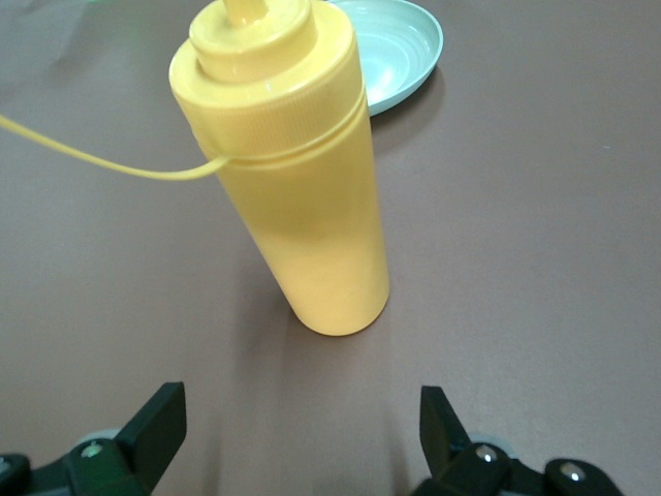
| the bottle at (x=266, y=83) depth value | 4.4 inches |
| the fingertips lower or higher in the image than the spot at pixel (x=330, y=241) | lower |
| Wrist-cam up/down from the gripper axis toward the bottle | up |
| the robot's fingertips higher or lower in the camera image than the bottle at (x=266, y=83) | lower |
